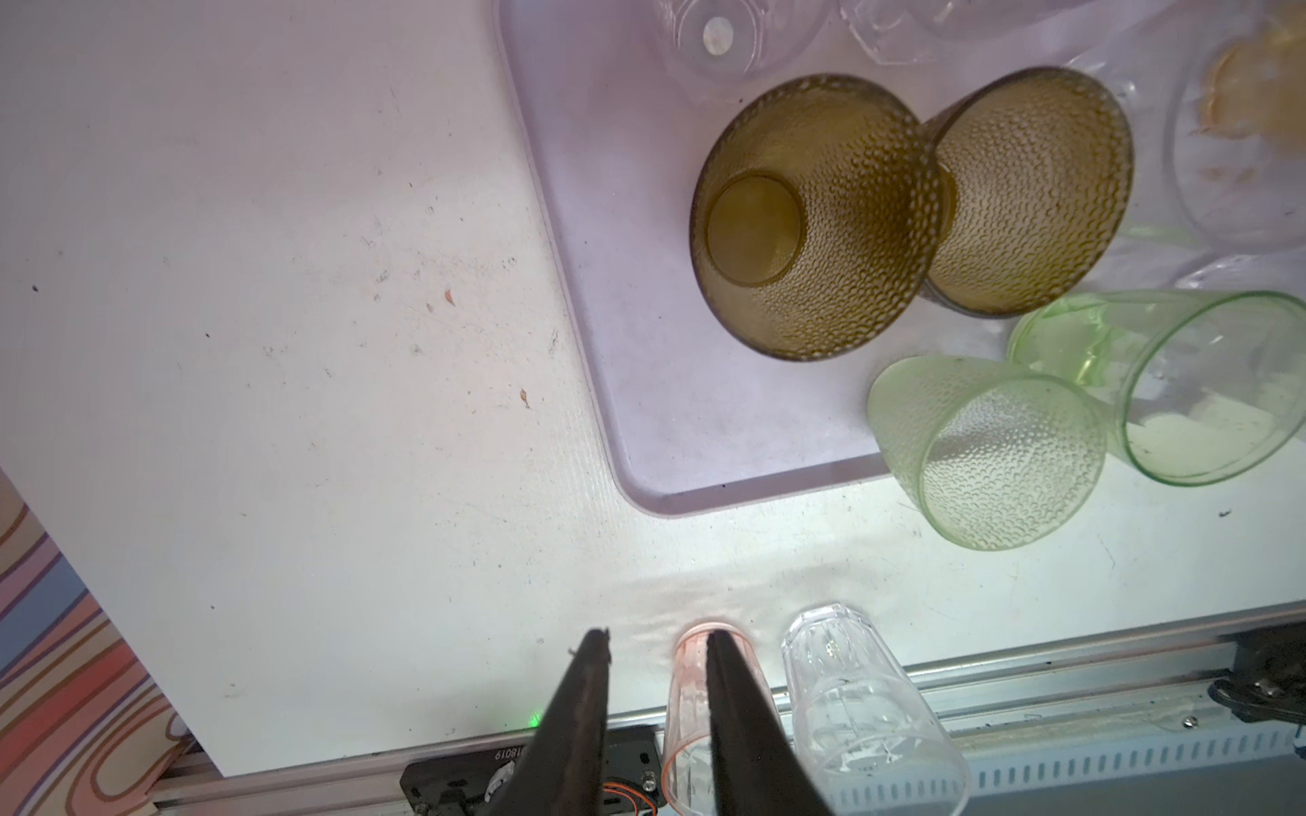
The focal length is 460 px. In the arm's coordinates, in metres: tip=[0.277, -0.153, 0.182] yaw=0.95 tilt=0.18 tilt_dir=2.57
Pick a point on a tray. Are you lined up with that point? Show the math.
Tray: at (728, 426)
Where the gripper would land: (652, 406)
Error right in the image ≈ 0.043 m
Error up in the image ≈ -0.011 m
Image right, in the arm's axes = (cos(yaw), sin(yaw)) = (cos(0.95), sin(0.95)) = (0.582, 0.813)
Image up, in the arm's axes = (-sin(yaw), cos(yaw)) = (-0.813, 0.582)
Move = error right × image right + error up × image up = 0.043 × (0.582, 0.813) + (-0.011) × (-0.813, 0.582) = (0.034, 0.029) m
Target = tip + move = (0.277, -0.153) + (0.034, 0.029) = (0.311, -0.124) m
Distance to move = √(0.034² + 0.029²) = 0.045 m
Lined up (within 0.02 m)? 0.045 ≥ 0.02, so no
